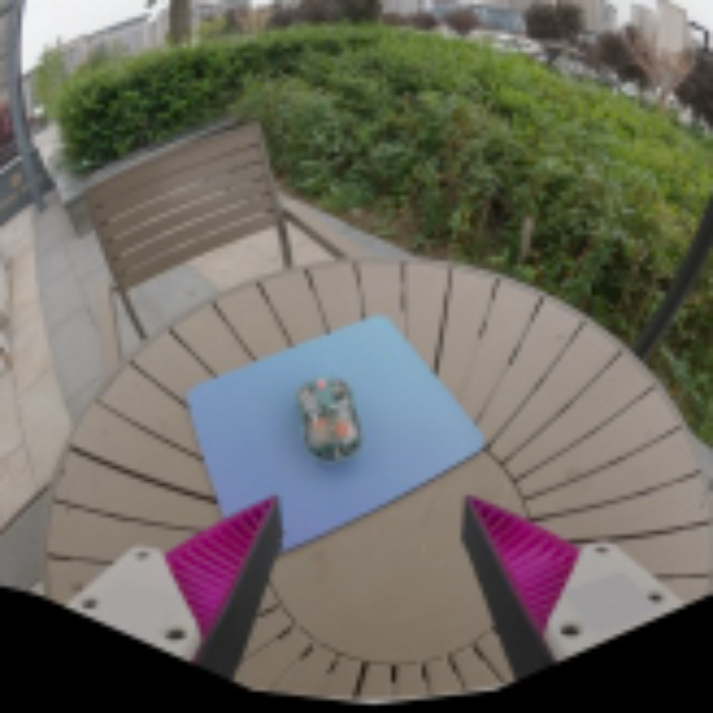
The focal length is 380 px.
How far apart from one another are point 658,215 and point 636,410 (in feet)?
3.947

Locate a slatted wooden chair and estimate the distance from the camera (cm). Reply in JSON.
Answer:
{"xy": [184, 193], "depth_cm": 80.1}

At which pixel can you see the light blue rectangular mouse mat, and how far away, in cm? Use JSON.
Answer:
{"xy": [336, 432], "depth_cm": 34.2}

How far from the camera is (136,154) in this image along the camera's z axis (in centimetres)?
235.4

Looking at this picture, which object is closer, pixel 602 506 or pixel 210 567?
pixel 210 567

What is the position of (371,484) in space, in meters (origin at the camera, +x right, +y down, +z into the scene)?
(0.013, 0.119, 0.339)

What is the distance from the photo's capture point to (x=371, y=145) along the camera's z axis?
6.605 ft

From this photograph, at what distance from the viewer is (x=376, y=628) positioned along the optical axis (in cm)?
25.6

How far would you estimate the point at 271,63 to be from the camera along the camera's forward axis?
2.672 m

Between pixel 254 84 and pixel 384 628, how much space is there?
2.995m

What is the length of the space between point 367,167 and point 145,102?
2.039 m

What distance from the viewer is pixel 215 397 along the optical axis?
0.403 m

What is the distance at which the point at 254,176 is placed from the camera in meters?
0.873

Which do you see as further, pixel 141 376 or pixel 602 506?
pixel 141 376

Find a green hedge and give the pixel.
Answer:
(541, 136)

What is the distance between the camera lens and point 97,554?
10.92 inches

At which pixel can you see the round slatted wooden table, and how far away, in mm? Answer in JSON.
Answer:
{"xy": [541, 376], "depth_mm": 422}

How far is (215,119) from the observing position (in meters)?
2.717

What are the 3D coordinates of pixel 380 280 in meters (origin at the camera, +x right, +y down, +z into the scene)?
(0.034, -0.109, 0.537)

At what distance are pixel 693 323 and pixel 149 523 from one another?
5.907ft
